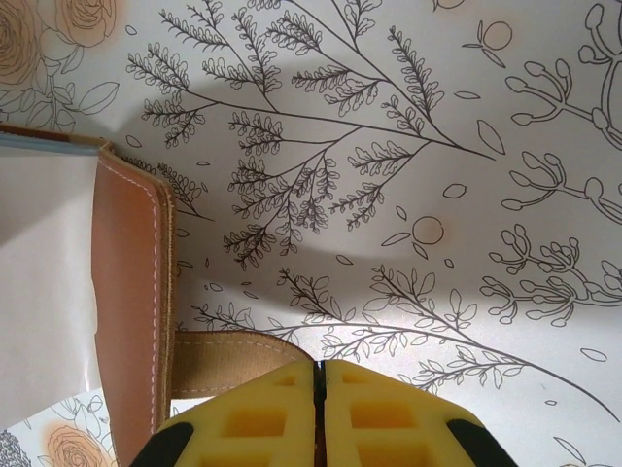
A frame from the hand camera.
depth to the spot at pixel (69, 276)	14.6 centimetres
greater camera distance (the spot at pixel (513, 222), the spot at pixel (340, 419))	the spot at pixel (513, 222)
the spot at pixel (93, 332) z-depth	15.3 centimetres
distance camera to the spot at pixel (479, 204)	10.8 centimetres
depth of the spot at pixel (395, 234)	11.7 centimetres
